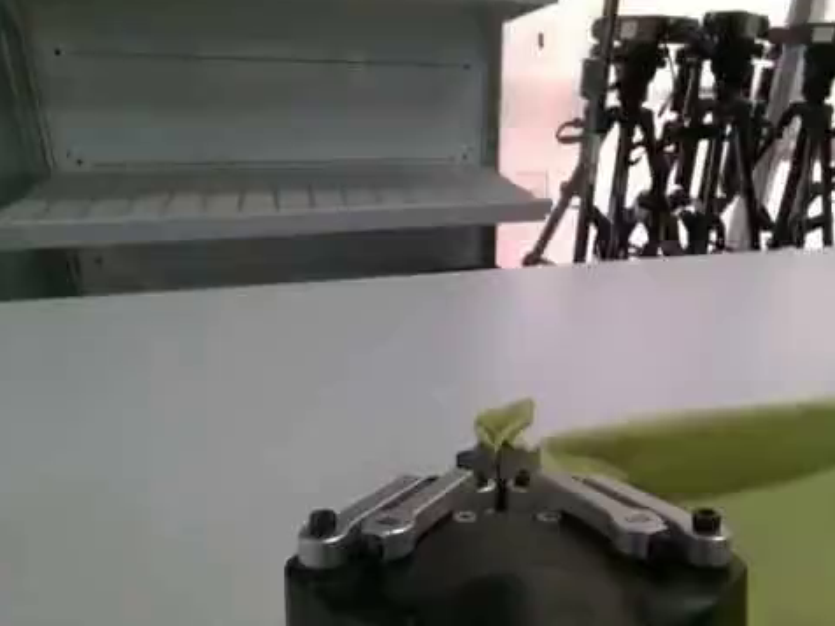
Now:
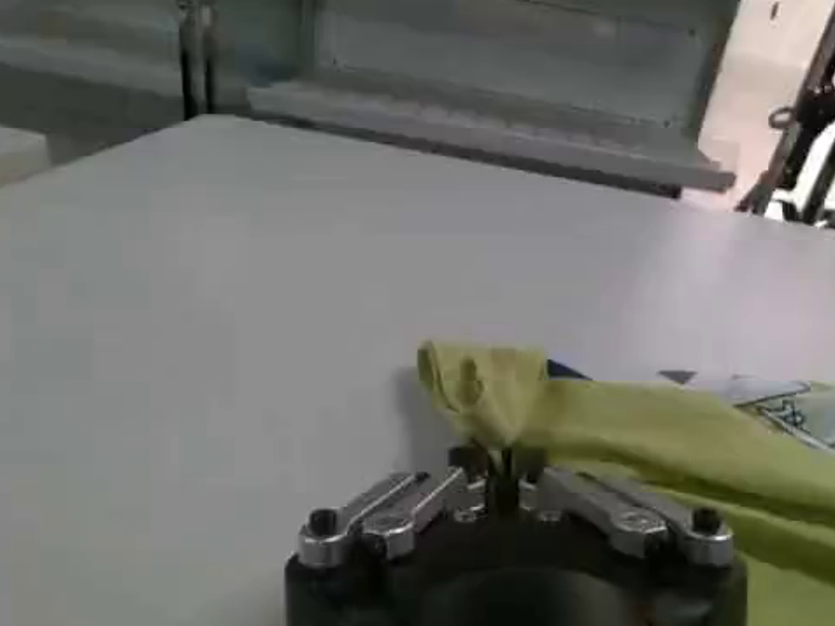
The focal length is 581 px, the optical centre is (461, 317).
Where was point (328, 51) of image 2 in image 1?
[67, 153]
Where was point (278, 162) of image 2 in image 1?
[44, 370]
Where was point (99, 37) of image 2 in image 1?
out of view
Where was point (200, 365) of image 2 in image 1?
out of view
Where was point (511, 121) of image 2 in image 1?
[312, 192]
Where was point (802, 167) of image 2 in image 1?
[597, 174]
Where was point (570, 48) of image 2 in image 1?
[350, 100]
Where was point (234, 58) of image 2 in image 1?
out of view
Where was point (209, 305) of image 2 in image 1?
out of view
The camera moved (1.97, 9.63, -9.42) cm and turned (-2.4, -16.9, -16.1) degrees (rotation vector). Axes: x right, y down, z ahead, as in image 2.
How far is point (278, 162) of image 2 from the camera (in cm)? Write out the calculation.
Same point in image 1: (44, 370)
Lens distortion: small
Corrected for the turn = (44, 370) rotated by (2.4, 16.9, 16.1) degrees = (266, 261)
Parallax in y = 261 − 162 = 99 px
Pixels from centre = 261 − 317 = -56 px
Depth = (focal length × move down − pixels from centre × move ahead) ÷ parallax = (581 × 9.63 − (-56) × (-9.42)) ÷ 99 = (5595.03 − 527.52) ÷ 99 = 5067.51 ÷ 99 = 51.2 cm
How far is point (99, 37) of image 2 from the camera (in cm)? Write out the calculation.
Same point in image 1: out of view, so can't triangulate
Depth ≈ 120.3 cm
